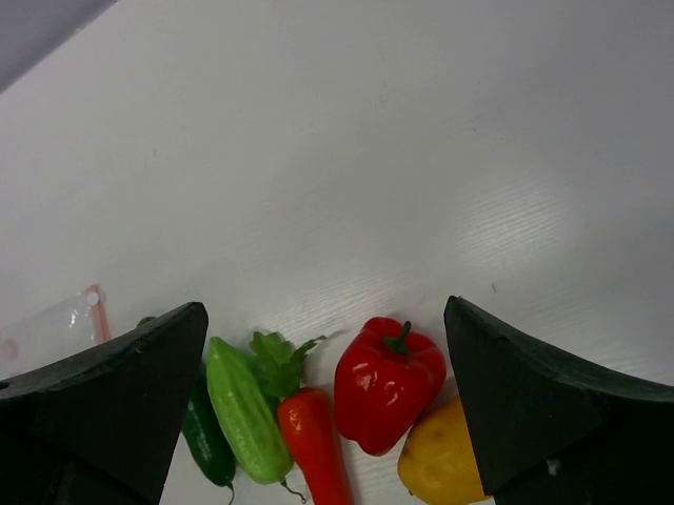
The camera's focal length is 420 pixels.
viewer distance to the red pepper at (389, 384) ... 27.9 cm.
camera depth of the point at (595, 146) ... 30.7 cm.
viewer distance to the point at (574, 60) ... 31.6 cm.
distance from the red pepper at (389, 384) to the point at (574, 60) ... 28.1 cm.
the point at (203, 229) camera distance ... 41.6 cm.
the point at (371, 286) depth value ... 35.5 cm.
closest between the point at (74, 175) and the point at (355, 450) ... The point at (355, 450).
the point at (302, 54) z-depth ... 39.3 cm.
